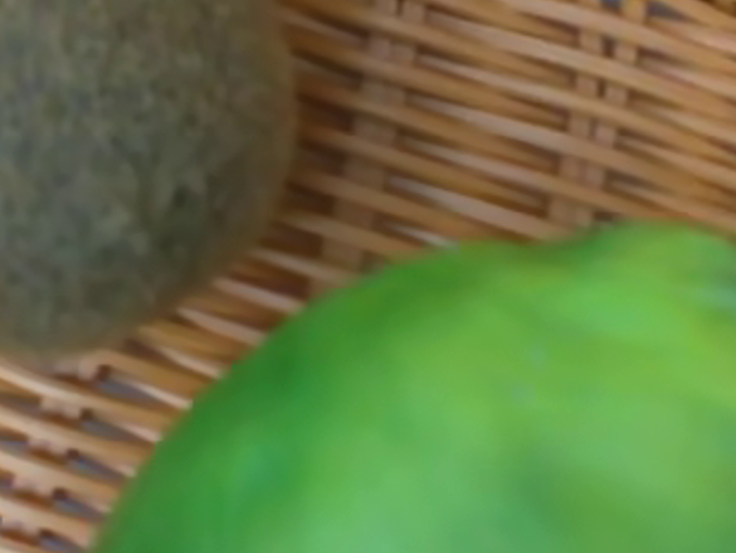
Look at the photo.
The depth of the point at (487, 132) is 7.0 inches.
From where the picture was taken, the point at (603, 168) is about 7.1 inches away.
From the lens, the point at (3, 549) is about 7.2 inches away.
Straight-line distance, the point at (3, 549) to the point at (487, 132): 3.2 inches.
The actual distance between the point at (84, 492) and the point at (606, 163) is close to 3.1 inches.
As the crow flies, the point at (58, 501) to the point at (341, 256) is 1.9 inches.
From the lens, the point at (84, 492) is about 7.2 inches away.
